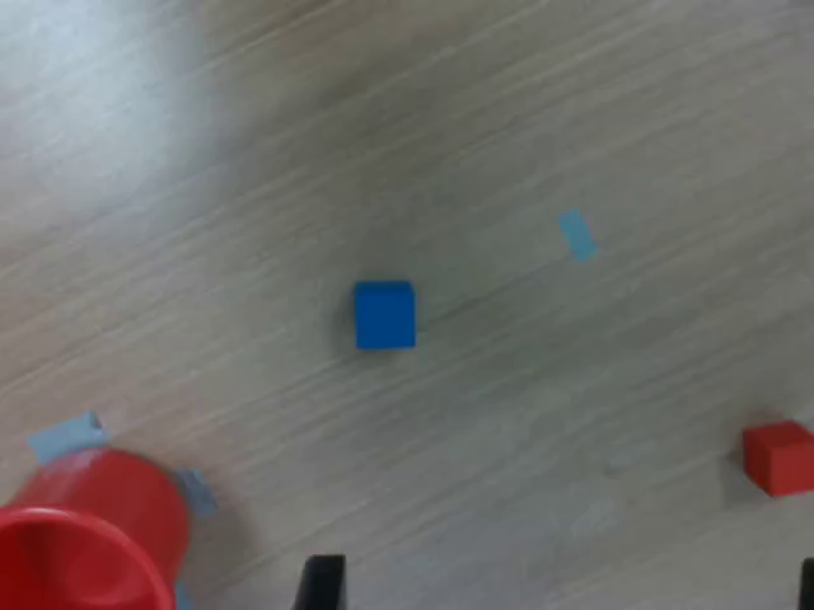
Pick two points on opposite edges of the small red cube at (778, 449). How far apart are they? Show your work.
Real size ≈ 3.5 cm
Edges: (777, 423), (781, 495)
Size in the image = √((781 − 777)² + (495 − 423)²) = 72 px
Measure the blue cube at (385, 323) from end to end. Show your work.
Real size ≈ 2.9 cm
Edges: (385, 282), (385, 348)
Size in the image = 348 − 282 = 66 px
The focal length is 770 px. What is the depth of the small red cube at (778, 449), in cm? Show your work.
Distance from the camera = focal length × real size ÷ size in the image = 770 × 3.5 ÷ 72 = 37.4 cm
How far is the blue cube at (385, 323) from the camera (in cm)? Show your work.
Distance from the camera = focal length × real size ÷ size in the image = 770 × 2.9 ÷ 66 = 33.8 cm
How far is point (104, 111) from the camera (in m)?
0.330
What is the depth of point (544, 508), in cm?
38.9
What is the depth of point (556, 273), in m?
0.361
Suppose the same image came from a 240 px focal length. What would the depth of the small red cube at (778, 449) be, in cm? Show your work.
Distance from the camera = focal length × real size ÷ size in the image = 240 × 3.5 ÷ 72 = 11.7 cm
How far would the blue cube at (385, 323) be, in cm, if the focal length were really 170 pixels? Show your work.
Distance from the camera = focal length × real size ÷ size in the image = 170 × 2.9 ÷ 66 = 7.5 cm
